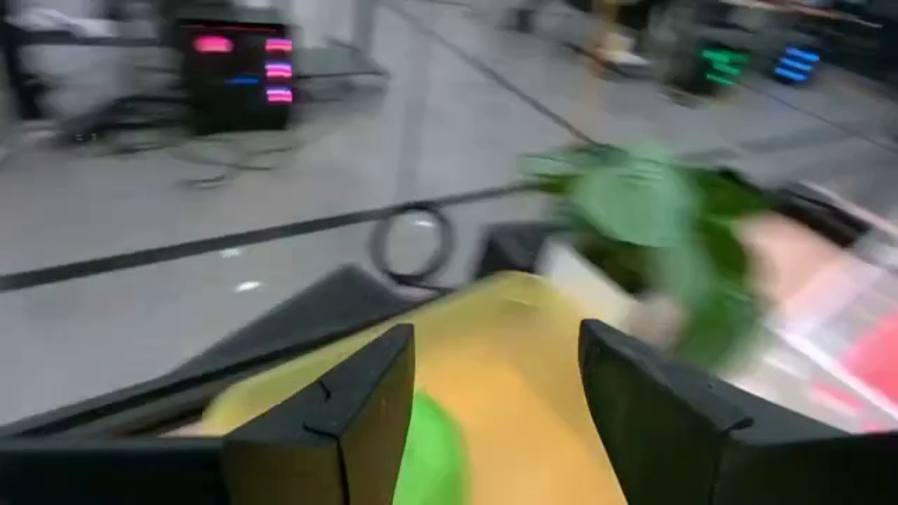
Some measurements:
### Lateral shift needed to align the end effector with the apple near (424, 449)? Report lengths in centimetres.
Around 2.1 cm to the left.

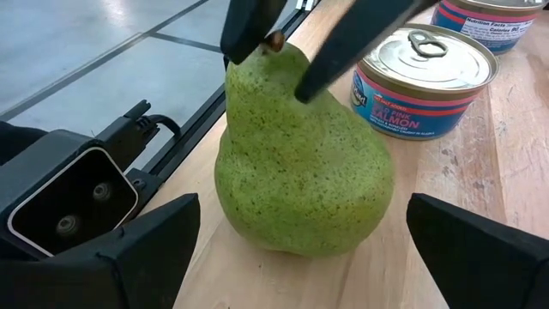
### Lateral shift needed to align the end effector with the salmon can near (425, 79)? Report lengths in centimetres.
Around 7.9 cm to the right.

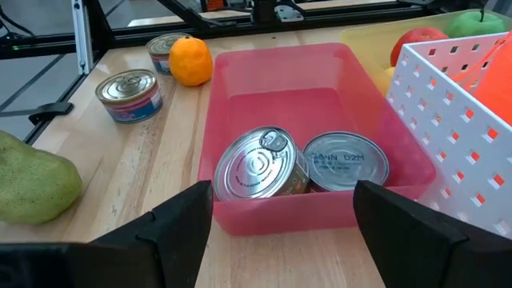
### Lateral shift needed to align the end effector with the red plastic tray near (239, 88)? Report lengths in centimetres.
Around 3.9 cm to the left.

